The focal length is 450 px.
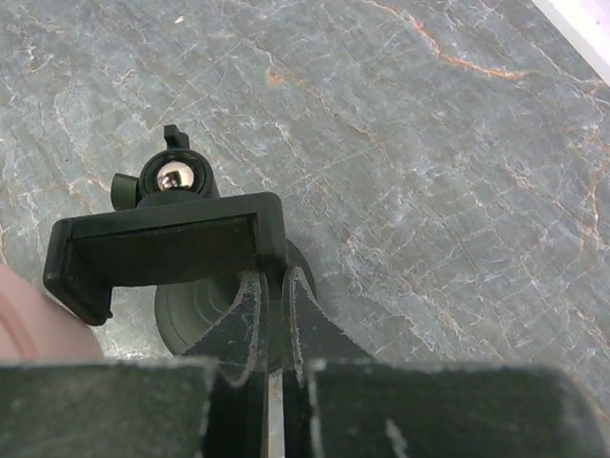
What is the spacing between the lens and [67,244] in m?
0.132

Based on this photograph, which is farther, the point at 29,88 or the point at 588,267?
the point at 29,88

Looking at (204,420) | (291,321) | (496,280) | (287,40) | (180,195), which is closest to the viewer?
(204,420)

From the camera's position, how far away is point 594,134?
1.227 feet

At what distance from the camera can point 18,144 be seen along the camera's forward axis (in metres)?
0.379

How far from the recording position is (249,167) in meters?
0.366

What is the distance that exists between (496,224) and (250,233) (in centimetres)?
25.9

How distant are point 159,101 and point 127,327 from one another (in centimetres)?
20.1

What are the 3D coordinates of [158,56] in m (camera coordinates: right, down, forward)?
(-0.140, -0.164, 0.418)

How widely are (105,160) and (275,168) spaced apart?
0.476ft

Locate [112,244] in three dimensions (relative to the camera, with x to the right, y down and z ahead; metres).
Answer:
(-0.059, 0.005, 0.135)

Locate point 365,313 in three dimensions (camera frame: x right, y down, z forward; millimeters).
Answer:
(42, 59, 316)

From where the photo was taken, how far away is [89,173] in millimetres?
366

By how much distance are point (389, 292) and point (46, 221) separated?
0.272m

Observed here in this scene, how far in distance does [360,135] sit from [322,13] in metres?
0.149

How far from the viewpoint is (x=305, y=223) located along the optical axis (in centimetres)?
34.4

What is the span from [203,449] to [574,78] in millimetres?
462

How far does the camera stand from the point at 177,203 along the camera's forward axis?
13.8 centimetres

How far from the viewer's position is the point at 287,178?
0.361m

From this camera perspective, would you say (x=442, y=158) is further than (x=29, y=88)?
No

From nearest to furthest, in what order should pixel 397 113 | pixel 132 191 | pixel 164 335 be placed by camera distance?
pixel 132 191 → pixel 164 335 → pixel 397 113

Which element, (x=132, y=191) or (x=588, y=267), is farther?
(x=588, y=267)

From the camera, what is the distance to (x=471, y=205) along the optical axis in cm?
34.9
